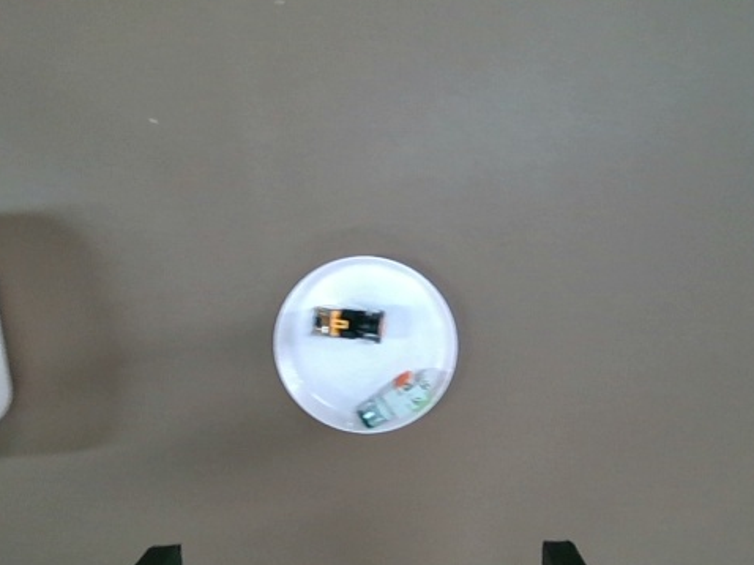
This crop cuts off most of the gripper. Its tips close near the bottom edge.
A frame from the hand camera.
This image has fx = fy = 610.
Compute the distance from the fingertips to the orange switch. 17.5 inches
